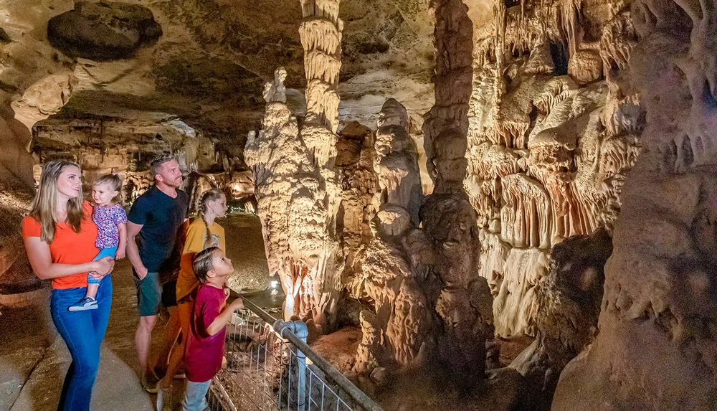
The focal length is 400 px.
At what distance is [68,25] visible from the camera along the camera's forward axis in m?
7.50

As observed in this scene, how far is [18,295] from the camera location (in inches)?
214

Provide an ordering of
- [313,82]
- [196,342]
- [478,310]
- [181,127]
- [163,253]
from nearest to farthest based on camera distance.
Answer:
[196,342], [163,253], [478,310], [313,82], [181,127]

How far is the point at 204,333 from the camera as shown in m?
2.07

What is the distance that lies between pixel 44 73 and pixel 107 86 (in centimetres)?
183

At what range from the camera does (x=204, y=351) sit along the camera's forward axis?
2.10m

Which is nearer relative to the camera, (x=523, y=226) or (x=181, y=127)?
(x=523, y=226)

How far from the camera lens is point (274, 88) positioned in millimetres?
7141

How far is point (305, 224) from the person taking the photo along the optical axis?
658 centimetres

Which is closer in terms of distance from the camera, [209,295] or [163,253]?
[209,295]

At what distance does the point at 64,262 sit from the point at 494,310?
283 inches

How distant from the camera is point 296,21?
7910 millimetres

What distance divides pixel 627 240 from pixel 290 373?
2.44 meters

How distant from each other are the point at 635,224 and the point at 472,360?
217cm

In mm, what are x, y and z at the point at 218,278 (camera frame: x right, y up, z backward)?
(-749, -391, -2129)

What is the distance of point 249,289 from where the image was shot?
10305mm

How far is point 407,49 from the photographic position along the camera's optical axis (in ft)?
28.1

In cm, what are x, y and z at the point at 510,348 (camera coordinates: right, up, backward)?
(244, -229, -638)

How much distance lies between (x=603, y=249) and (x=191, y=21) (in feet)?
25.3

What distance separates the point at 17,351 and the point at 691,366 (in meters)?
5.11

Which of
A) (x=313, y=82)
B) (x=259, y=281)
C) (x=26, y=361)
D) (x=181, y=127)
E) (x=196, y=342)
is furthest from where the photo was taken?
(x=181, y=127)

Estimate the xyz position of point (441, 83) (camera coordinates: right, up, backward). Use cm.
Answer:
(101, 149, -487)

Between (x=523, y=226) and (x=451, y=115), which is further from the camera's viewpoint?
(x=523, y=226)
